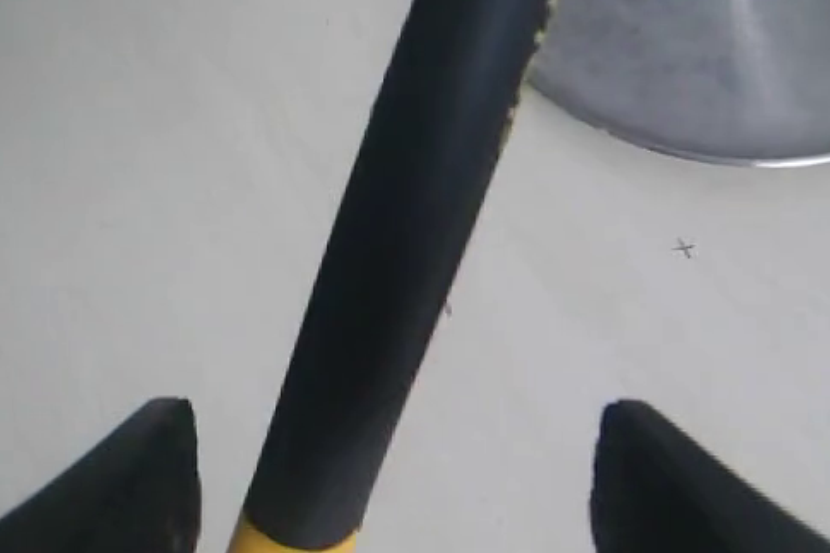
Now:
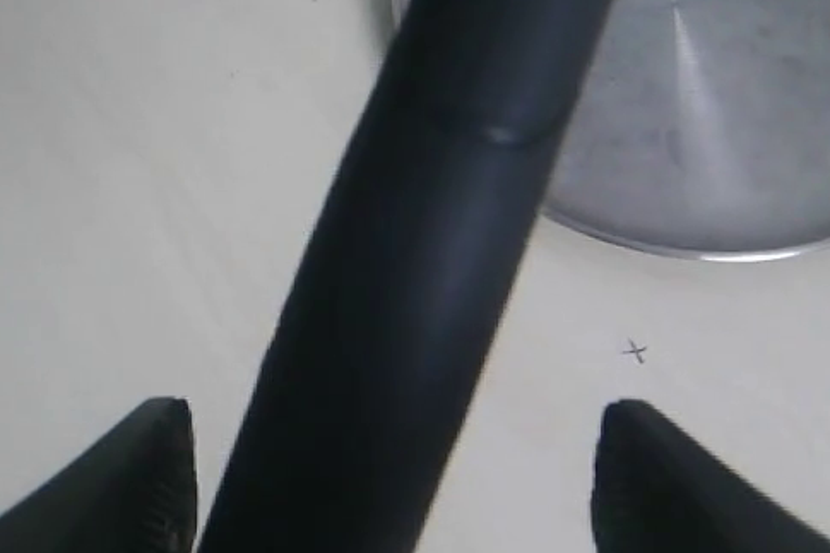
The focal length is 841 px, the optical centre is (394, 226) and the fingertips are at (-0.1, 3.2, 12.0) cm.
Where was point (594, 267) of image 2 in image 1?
[651, 177]
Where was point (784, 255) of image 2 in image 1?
[824, 161]
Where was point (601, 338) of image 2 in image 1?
[653, 237]
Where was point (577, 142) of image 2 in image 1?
[635, 69]
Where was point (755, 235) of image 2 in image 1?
[798, 145]
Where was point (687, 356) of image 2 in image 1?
[730, 252]
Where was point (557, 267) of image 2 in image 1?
[619, 178]
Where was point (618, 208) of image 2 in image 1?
[675, 125]
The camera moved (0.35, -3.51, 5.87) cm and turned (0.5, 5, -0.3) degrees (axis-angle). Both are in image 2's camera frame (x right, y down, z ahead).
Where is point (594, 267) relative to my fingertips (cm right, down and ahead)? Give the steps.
Match in image 1: (651, 177)
Lens distortion: small
With the camera's turn undone = (651, 177) rotated by (-0.5, -5, 0.3) degrees = (573, 187)
Disparity in y = 187 - 267 = -80 px
Pixels from centre = 187 - 226 = -39 px
Depth = (focal length * move down - pixels from centre * move ahead) / disparity = (841 * (-3.51) - (-39) * 5.87) / (-80) = (-2951.91 - (-228.93)) / (-80) = -2722.98 / (-80) = 34.0 cm
Right of the camera = (x - centre x) * depth / focal length = (594 - 394) * 34.0 / 841 = 8.1 cm
Down from the camera = (y - centre y) * depth / focal length = (267 - 226) * 34.0 / 841 = 1.7 cm
Offset = (right, down, depth) - fingertips = (8.1, 1.7, 34.0) - (-0.1, 3.2, 12.0) = (8.2, -1.5, 22.0) cm
Is that point where the fingertips would close? no
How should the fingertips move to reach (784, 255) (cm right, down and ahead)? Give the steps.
Match in image 1: (824, 161)
Lens distortion: small
With the camera's turn undone = (824, 161) rotated by (-0.5, -5, 0.3) degrees = (735, 173)
Disparity in y = 173 - 255 = -82 px
Pixels from centre = 173 - 226 = -53 px
Depth = (focal length * move down - pixels from centre * move ahead) / disparity = (841 * (-3.51) - (-53) * 5.87) / (-82) = (-2951.91 - (-311.11)) / (-82) = -2640.8 / (-82) = 32.2 cm
Right of the camera = (x - centre x) * depth / focal length = (784 - 394) * 32.2 / 841 = 14.9 cm
Down from the camera = (y - centre y) * depth / focal length = (255 - 226) * 32.2 / 841 = 1.1 cm
Offset = (right, down, depth) - fingertips = (14.9, 1.1, 32.2) - (-0.1, 3.2, 12.0) = (15.0, -2.1, 20.2) cm
Is that point where the fingertips would close? no
